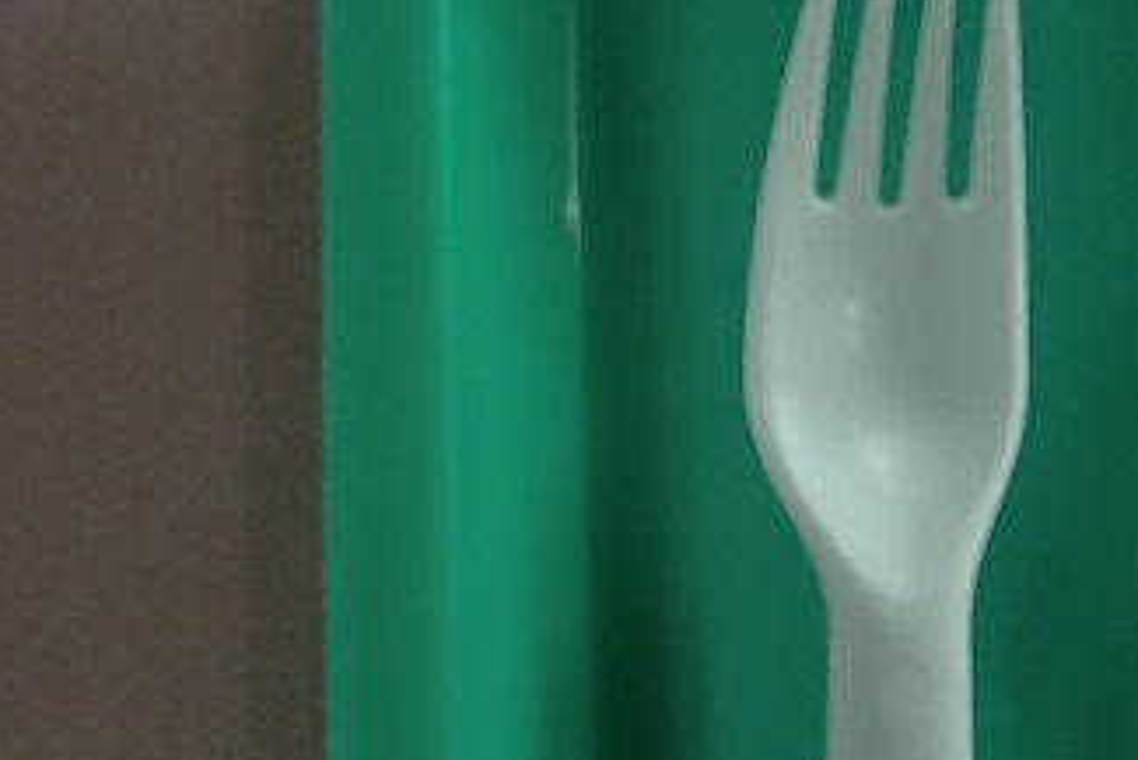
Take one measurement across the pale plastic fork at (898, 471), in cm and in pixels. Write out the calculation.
Physical span ≈ 2.6 cm
Edges: (768, 471), (1010, 471)
Span in pixels = 1010 − 768 = 242 px
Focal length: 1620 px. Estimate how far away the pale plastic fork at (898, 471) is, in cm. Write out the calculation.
Depth = focal length × physical span / span in pixels = 1620 × 2.6 / 242 = 17.4 cm
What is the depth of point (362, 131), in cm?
17.3
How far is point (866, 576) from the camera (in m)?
0.16
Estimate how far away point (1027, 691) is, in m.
0.20
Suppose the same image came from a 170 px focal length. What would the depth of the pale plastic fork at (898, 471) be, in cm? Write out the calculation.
Depth = focal length × physical span / span in pixels = 170 × 2.6 / 242 = 1.8 cm
